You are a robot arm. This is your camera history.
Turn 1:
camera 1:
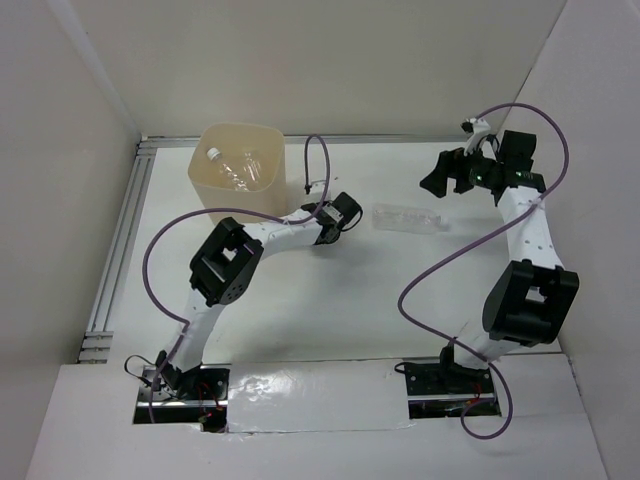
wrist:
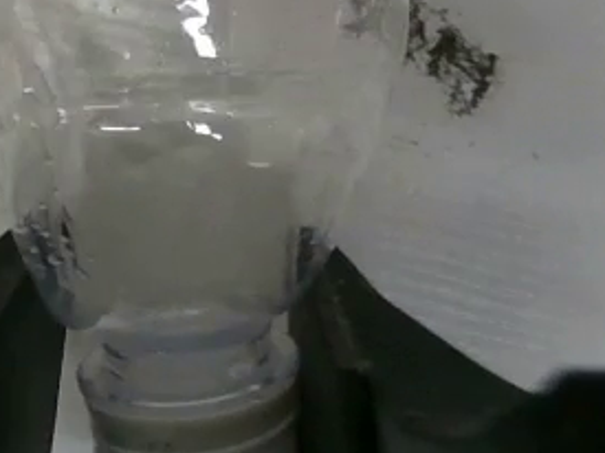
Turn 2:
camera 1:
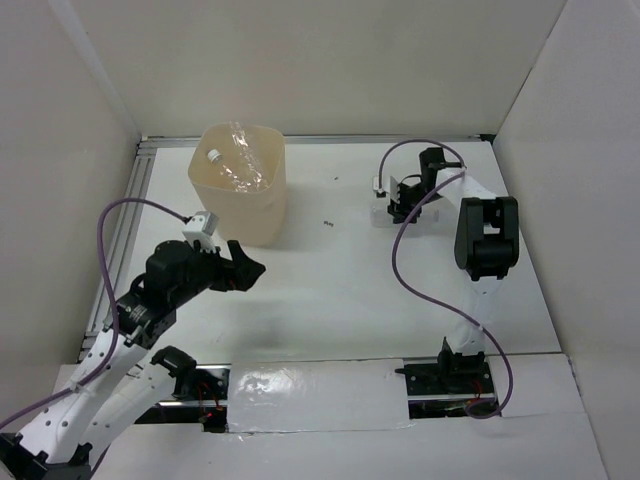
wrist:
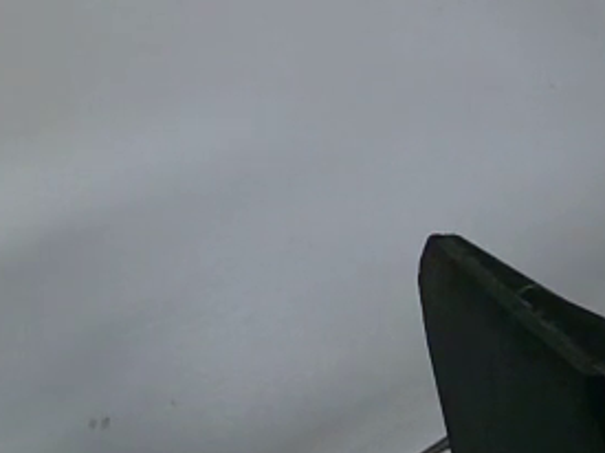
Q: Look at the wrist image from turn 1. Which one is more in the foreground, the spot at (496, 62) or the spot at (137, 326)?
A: the spot at (137, 326)
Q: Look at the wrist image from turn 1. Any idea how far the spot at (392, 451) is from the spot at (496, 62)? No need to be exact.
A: 106 mm
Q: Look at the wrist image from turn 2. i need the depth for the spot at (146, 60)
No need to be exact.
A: 362 mm
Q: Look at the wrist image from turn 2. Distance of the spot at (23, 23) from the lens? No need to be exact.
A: 334 mm
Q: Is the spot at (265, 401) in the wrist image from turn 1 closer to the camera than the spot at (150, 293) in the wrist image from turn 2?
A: yes
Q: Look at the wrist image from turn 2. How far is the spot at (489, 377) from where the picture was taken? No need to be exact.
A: 116 mm
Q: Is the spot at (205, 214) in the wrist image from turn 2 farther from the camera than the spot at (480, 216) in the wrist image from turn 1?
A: yes
